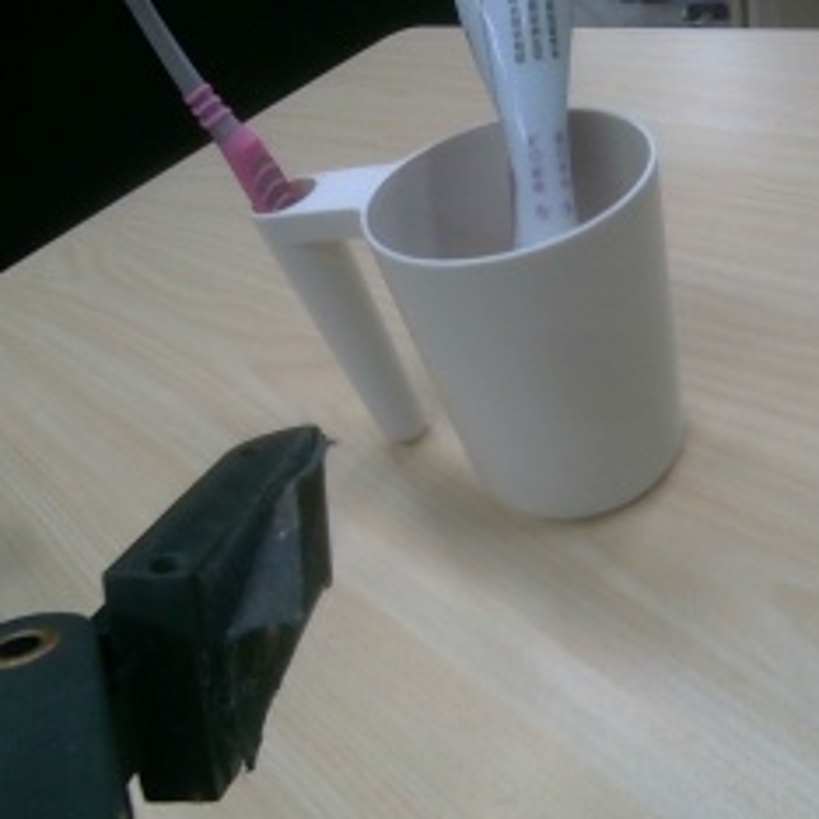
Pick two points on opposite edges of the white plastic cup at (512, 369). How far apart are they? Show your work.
True size ≈ 11.4 cm
Opposite edges: (443, 142), (557, 517)
Apparent size = √((557 − 443)² + (517 − 142)²) = 392 px
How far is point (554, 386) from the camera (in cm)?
19.3
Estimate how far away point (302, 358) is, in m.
0.334
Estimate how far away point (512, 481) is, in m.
0.226
